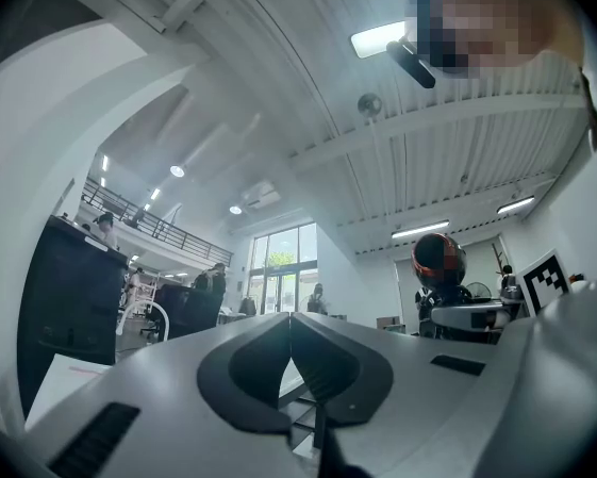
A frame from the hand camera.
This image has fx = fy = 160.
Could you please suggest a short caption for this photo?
Gripper view of a bright, high-ceilinged workspace
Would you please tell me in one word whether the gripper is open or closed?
Closed
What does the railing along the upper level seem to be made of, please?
Dark metal
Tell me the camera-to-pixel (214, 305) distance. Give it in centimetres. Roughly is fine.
118 cm
